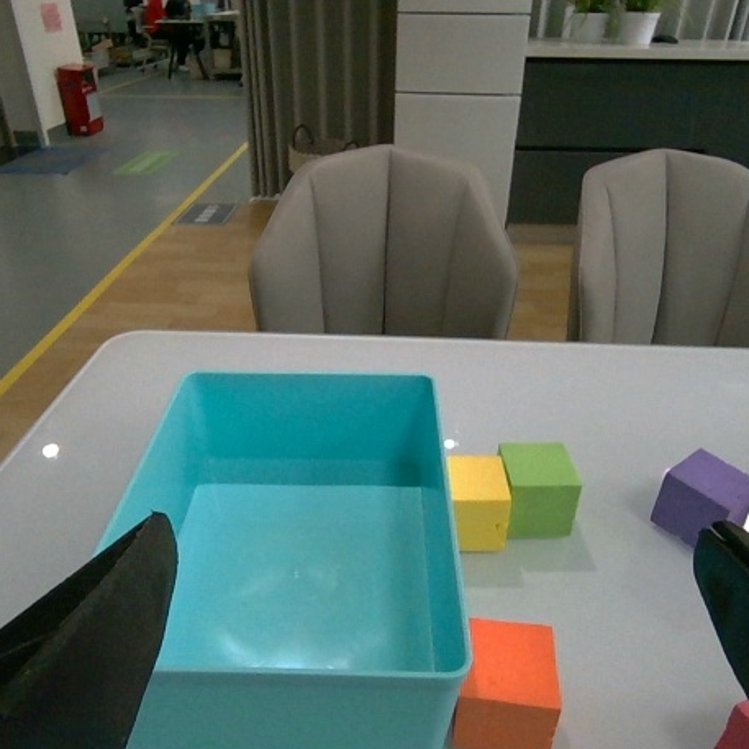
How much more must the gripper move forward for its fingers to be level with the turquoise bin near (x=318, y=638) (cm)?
25.5

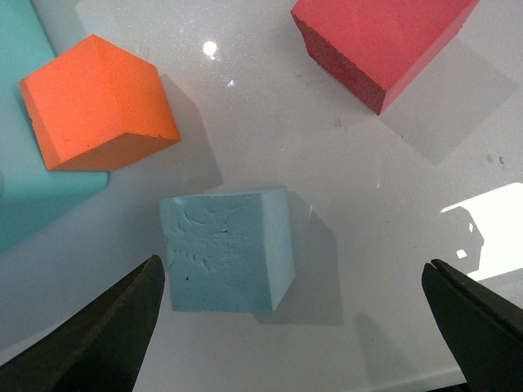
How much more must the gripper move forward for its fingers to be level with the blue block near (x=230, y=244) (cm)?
5.1

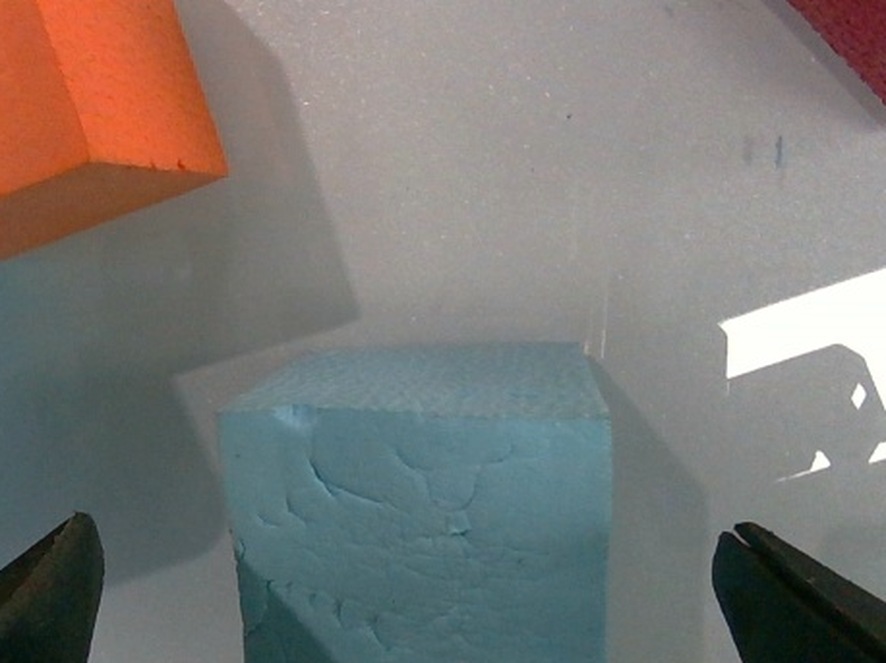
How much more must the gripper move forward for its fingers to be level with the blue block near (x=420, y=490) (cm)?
1.0

